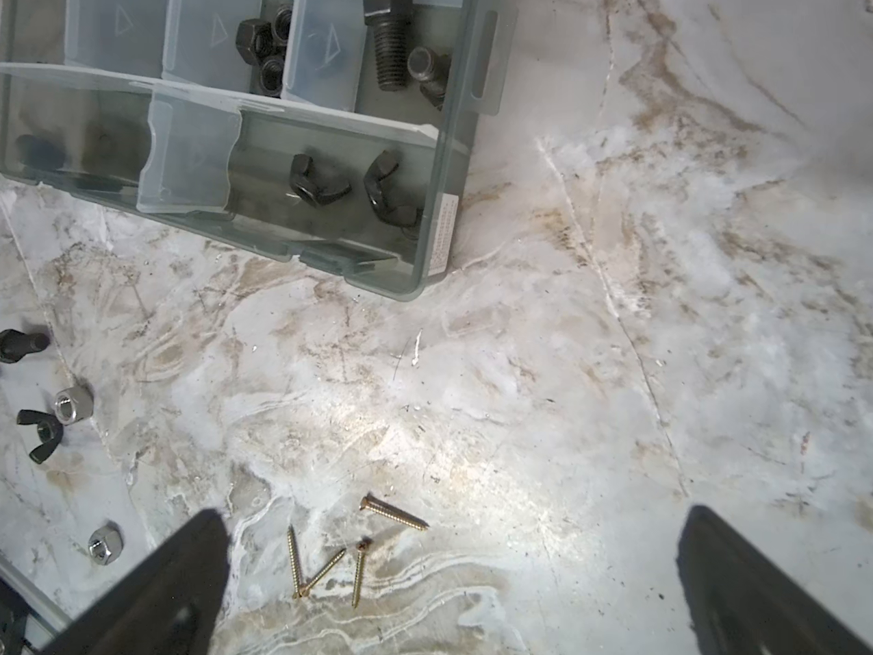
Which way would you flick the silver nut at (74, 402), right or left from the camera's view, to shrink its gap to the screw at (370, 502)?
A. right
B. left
A
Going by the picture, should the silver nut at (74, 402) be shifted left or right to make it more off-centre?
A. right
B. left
B
